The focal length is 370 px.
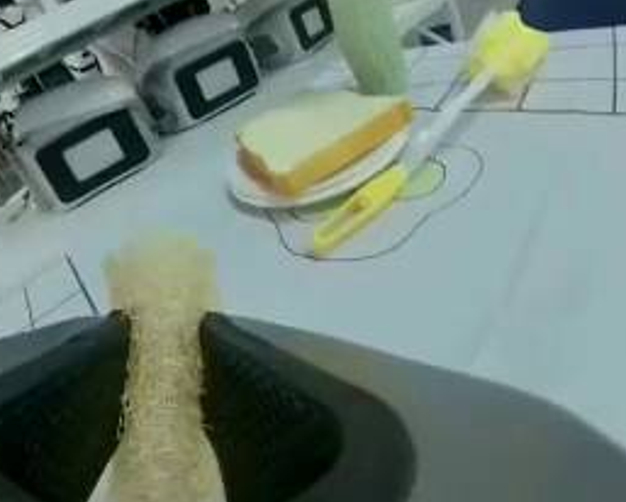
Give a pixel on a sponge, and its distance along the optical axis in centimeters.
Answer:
(159, 291), 10.5 centimeters

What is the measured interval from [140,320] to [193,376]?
0.076ft

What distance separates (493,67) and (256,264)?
229 mm

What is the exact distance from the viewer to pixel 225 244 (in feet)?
0.865

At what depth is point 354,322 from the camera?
18.9 cm

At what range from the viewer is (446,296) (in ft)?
0.606

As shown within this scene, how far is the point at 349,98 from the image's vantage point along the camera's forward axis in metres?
0.288

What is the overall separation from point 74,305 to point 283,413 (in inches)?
9.56

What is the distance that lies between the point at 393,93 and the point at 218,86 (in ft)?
2.183

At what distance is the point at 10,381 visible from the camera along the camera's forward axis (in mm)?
56

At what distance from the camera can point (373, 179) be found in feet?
0.822

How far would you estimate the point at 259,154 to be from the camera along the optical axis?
0.881ft

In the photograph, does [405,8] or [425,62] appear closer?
[425,62]

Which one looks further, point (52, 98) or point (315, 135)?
point (52, 98)

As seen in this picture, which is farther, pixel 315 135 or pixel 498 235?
pixel 315 135

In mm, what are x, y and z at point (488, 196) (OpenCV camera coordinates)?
(102, -27, 221)

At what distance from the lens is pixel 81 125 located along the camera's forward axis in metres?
0.617

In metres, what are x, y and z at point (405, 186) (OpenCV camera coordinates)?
(0.061, -0.040, 0.251)
